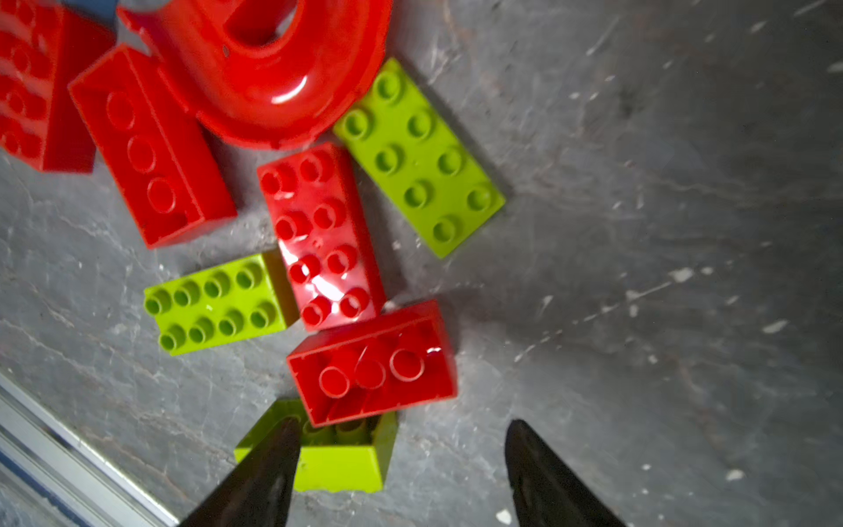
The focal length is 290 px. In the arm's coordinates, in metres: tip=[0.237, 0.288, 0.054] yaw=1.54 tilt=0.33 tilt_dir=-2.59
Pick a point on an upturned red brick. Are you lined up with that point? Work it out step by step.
Upturned red brick: pixel (372, 369)
Spot straight below the gripper: (411, 387)
Gap right in the image ≈ -0.016 m
Gap up in the image ≈ 0.005 m
Image right, in the arm's axes = (cos(yaw), sin(yaw)) = (cos(1.54), sin(1.54)) = (0.031, 1.000)
Image up, in the arm's axes = (-sin(yaw), cos(yaw)) = (-1.000, 0.031)
Move = gap right * image right + gap up * image up = -0.016 * (0.031, 1.000) + 0.005 * (-1.000, 0.031) = (-0.005, -0.016) m
Goal = tip + move = (0.237, 0.288) + (-0.005, -0.016) = (0.232, 0.272) m
Length of the move = sqrt((-0.005)^2 + (-0.016)^2) = 0.017 m
Lined up (within 0.02 m)? 0.017 < 0.02, so yes
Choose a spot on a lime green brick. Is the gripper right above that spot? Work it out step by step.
Lime green brick: pixel (336, 455)
Spot straight below the gripper: (411, 387)
Gap right in the image ≈ -0.030 m
Gap up in the image ≈ -0.029 m
Image right, in the arm's axes = (cos(yaw), sin(yaw)) = (cos(1.54), sin(1.54)) = (0.031, 1.000)
Image up, in the arm's axes = (-sin(yaw), cos(yaw)) = (-1.000, 0.031)
Move = gap right * image right + gap up * image up = -0.030 * (0.031, 1.000) + (-0.029) * (-1.000, 0.031) = (0.028, -0.031) m
Goal = tip + move = (0.237, 0.288) + (0.028, -0.031) = (0.265, 0.257) m
Length of the move = sqrt(0.028^2 + (-0.031)^2) = 0.042 m
Lined up (within 0.02 m)? 0.042 >= 0.02, so no
